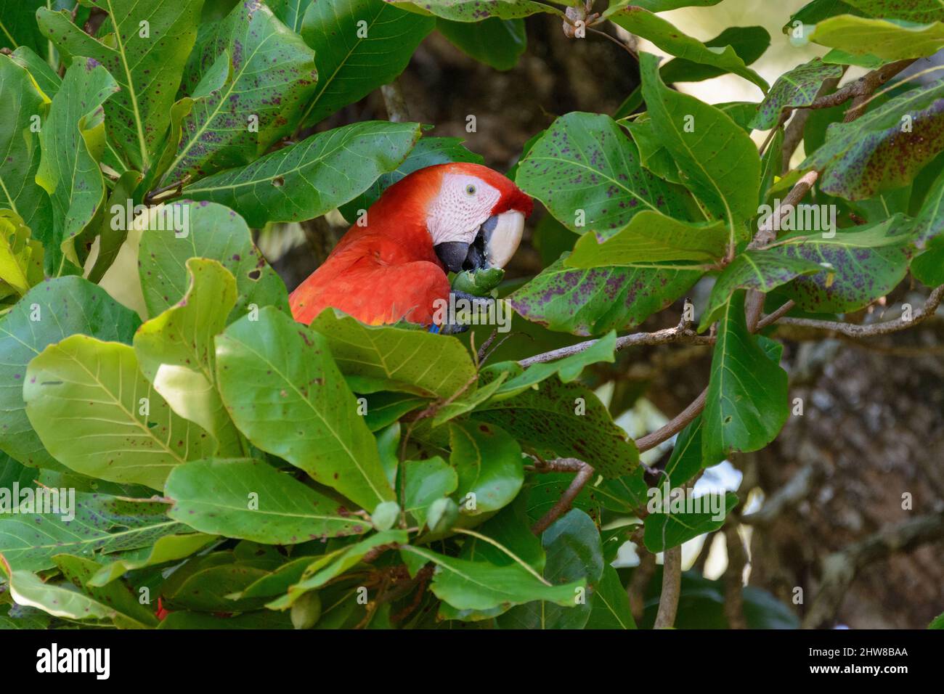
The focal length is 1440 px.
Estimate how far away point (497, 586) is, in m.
0.757
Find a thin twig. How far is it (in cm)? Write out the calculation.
Location: (669, 588)
Edge pixels: (664, 628), (676, 546)
Size in pixels = √((676 - 664)² + (628 - 546)²) = 83 px
True size ≈ 5.6 cm
Depth = focal length · true size / size in pixels = 1440 · 5.6 / 83 = 97.2 cm
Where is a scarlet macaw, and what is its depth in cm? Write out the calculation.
Location: (417, 245)
Edge pixels: (295, 317), (515, 187)
Size in pixels = √((515 - 295)² + (317 - 187)²) = 256 px
True size ≈ 21.1 cm
Depth = focal length · true size / size in pixels = 1440 · 21.1 / 256 = 118.7 cm
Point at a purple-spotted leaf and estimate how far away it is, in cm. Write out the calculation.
Location: (310, 172)
Edge pixels: (185, 194), (417, 138)
Size in pixels = √((417 - 185)² + (194 - 138)²) = 239 px
True size ≈ 15.9 cm
Depth = focal length · true size / size in pixels = 1440 · 15.9 / 239 = 95.8 cm
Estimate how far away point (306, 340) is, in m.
0.784
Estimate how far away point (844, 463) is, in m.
1.498
